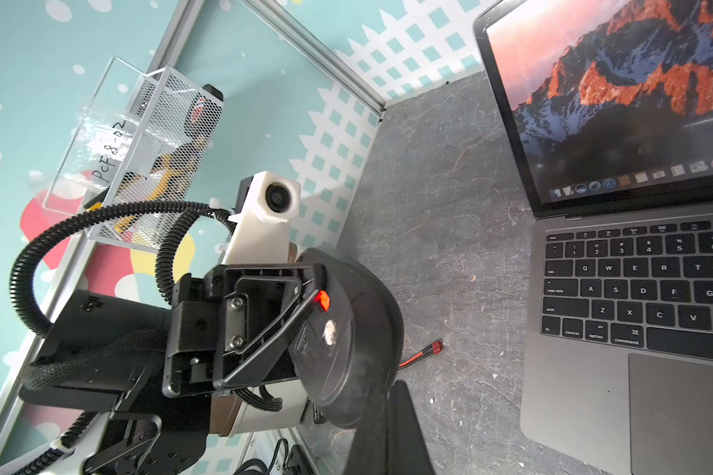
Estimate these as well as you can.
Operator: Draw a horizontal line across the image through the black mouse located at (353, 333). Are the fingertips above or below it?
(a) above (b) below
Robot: (b)
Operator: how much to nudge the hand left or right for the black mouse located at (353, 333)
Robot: left by 1.4 cm
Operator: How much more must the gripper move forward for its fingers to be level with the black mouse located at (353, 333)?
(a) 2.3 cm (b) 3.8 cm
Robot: (a)
